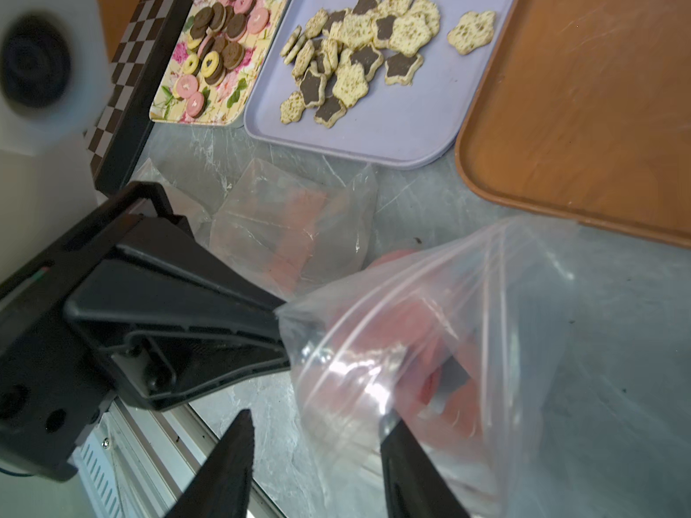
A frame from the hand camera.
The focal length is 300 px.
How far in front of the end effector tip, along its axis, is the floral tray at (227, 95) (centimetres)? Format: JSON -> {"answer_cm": 33.7}
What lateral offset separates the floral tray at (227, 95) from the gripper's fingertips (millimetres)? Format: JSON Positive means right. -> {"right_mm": -111}
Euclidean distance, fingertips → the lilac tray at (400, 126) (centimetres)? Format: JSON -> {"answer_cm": 20.5}
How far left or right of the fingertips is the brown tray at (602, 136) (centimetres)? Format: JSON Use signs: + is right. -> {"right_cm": 15.4}
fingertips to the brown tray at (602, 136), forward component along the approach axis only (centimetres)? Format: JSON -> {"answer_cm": 10.9}
